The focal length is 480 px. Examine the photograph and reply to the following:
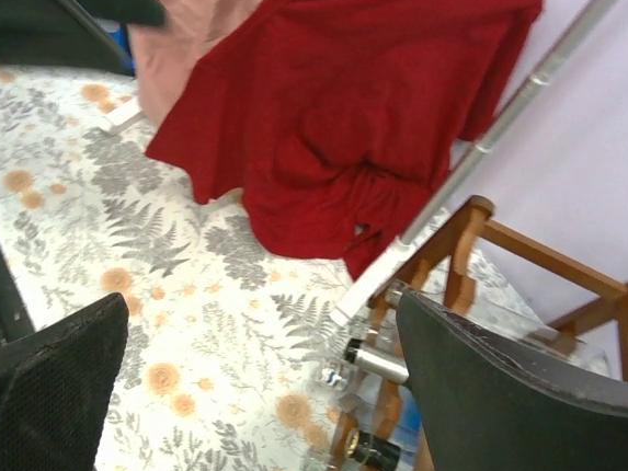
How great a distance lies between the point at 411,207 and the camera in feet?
2.73

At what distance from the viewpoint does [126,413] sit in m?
0.54

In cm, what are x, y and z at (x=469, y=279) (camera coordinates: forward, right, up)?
(46.8, 14.7, -4.3)

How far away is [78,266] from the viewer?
0.61m

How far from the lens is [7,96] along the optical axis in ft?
2.35

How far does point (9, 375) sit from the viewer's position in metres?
0.08

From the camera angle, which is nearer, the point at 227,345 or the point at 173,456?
the point at 173,456

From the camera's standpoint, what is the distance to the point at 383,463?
17.86 inches

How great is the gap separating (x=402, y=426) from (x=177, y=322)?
12.20 inches

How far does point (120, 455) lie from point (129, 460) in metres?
0.01

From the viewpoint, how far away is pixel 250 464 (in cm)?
55.3

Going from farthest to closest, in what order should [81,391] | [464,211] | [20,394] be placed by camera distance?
[464,211] > [81,391] > [20,394]

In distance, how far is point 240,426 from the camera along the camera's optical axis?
0.57 m

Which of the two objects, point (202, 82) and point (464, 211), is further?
point (464, 211)

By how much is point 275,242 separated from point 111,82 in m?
0.42

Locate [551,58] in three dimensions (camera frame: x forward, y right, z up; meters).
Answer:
(0.508, 0.240, 0.180)

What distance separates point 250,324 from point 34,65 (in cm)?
47.1

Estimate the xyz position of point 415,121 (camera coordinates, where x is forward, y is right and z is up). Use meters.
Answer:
(0.735, 0.151, 0.172)

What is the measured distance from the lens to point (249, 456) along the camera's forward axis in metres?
0.56

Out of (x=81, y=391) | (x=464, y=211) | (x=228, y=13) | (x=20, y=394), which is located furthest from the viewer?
(x=228, y=13)

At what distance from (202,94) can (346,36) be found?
0.17 metres

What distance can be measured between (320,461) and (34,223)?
1.604ft

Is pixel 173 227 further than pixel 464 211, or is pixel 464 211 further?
pixel 173 227
